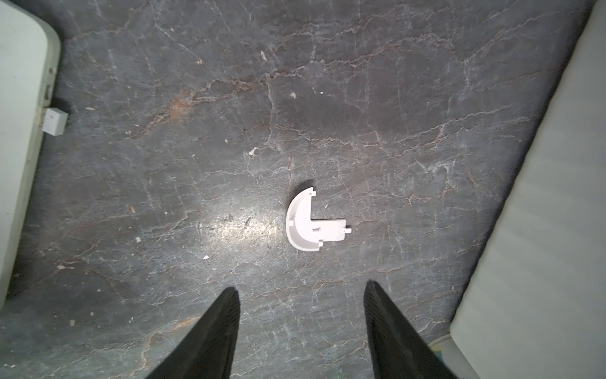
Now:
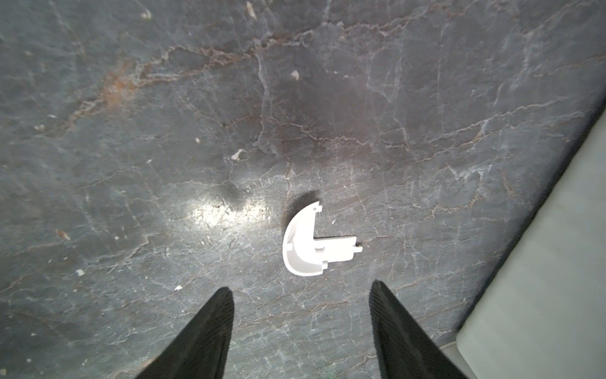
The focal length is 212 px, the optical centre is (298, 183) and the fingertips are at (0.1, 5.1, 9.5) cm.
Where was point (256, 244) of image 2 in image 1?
[266, 222]
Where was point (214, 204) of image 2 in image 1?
[235, 188]
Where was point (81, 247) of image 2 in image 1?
[142, 219]
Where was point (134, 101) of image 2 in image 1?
[187, 114]
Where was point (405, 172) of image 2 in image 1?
[381, 166]
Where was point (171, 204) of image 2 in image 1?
[205, 188]
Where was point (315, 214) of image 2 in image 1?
[311, 198]
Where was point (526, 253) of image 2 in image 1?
[498, 241]
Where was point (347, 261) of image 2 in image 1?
[340, 241]
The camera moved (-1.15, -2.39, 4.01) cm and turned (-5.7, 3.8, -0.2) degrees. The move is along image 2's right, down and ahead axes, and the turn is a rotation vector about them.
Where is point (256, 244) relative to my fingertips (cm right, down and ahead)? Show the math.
In image 1: (266, 222)
Lens distortion: small
Corrected for the turn = (266, 222) rotated by (5.7, -3.8, 0.2) degrees = (252, 201)
Parallax in y = 201 − 244 = -43 px
Pixels from centre = 201 − 183 = 18 px
Depth = (focal length × move down − pixels from centre × move ahead) / parallax = (212 × (-2.39) − 18 × 4.01) / (-43) = (-506.68 − 72.18) / (-43) = -578.86 / (-43) = 13.5 cm
Right of the camera ≈ -2.6 cm
Down from the camera ≈ 3.6 cm
From the fingertips = (right, down, depth) − fingertips = (-2.6, 3.6, 13.5) − (0.1, 5.1, 9.5) = (-2.7, -1.5, 4.0) cm
Between the fingers? no
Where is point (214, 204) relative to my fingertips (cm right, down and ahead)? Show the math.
In image 1: (235, 188)
Lens distortion: small
Corrected for the turn = (235, 188) rotated by (5.7, -3.8, 0.2) degrees = (219, 166)
Parallax in y = 166 − 204 = -38 px
Pixels from centre = 166 − 183 = -17 px
Depth = (focal length × move down − pixels from centre × move ahead) / parallax = (212 × (-2.39) − (-17) × 4.01) / (-38) = (-506.68 − (-68.17)) / (-38) = -438.51 / (-38) = 11.5 cm
Right of the camera = (x − centre x) × depth / focal length = (214 − 298) × 11.5 / 212 = -4.6 cm
Down from the camera = (y − centre y) × depth / focal length = (204 − 183) × 11.5 / 212 = 1.1 cm
From the fingertips = (right, down, depth) − fingertips = (-4.6, 1.1, 11.5) − (0.1, 5.1, 9.5) = (-4.7, -4.0, 2.0) cm
Between the fingers? no
